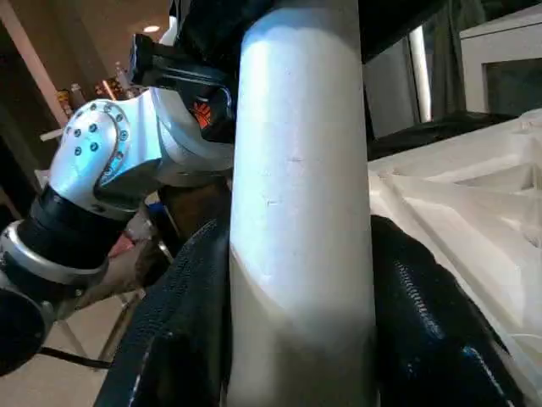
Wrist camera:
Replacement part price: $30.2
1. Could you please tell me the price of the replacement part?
The replacement part costs $30.2.
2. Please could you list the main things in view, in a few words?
White cylinder, robot arm, black gripper fingers, white molded plastic item
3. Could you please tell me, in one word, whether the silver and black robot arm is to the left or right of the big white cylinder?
Left
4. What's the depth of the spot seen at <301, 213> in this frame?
7.9 centimetres.
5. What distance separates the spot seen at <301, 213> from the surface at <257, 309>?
2.5 centimetres.
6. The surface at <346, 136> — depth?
8.6 centimetres.
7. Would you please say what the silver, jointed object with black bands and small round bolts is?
It is a robot arm.
